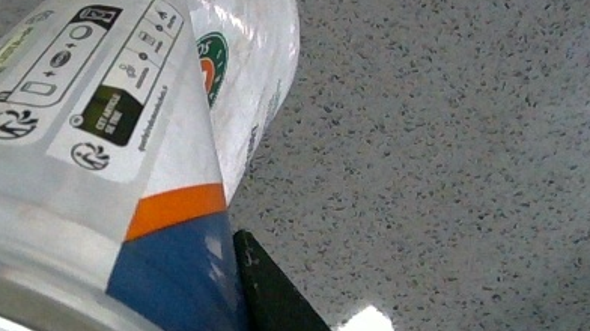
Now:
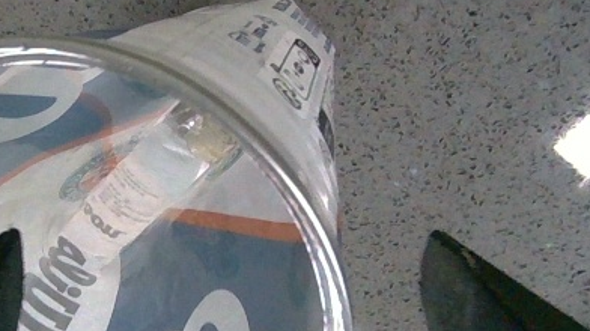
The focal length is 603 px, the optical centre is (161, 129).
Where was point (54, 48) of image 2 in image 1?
moved
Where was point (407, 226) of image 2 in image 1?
[461, 126]
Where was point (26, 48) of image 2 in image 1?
moved
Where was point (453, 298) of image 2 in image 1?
on the gripper
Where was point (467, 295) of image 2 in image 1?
on the gripper
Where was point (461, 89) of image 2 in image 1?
out of view
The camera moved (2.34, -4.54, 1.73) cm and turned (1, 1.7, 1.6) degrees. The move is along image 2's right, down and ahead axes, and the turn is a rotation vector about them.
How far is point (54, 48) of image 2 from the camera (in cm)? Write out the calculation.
In image 1: it moved, so can't triangulate
Depth ≈ 9.5 cm
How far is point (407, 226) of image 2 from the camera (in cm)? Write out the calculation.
In image 1: (461, 126)
Lens distortion: small
With the camera's turn undone = (461, 126) rotated by (-1, -1.7, -1.6) degrees = (439, 128)
Disparity in y = 128 - 226 = -98 px
Pixels from centre = 128 - 129 = -1 px
Depth = (focal length · move down - pixels from centre · move ahead) / disparity = (603 · (-4.54) - (-1) · 1.73) / (-98) = (-2737.62 - (-1.73)) / (-98) = -2735.89 / (-98) = 27.9 cm
